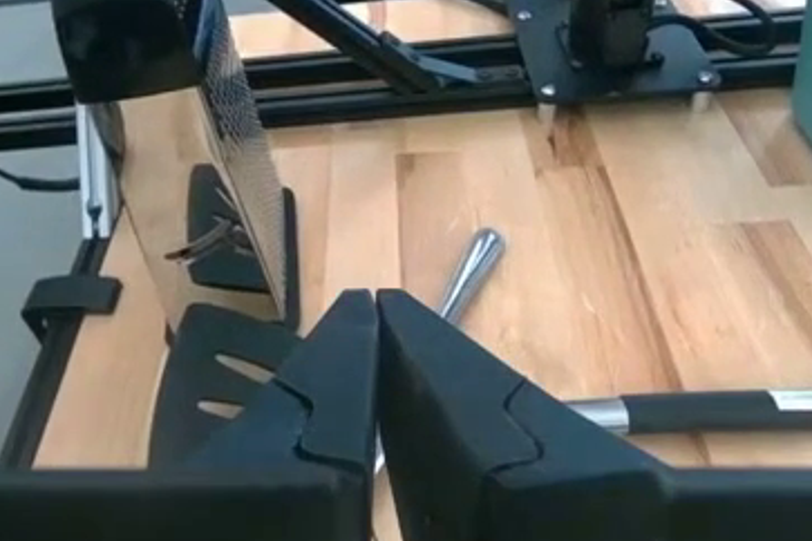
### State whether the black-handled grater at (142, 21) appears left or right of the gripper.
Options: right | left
left

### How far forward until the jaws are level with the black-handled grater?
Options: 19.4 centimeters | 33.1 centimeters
19.4 centimeters

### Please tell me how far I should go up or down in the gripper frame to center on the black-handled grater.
up: 1.9 centimeters

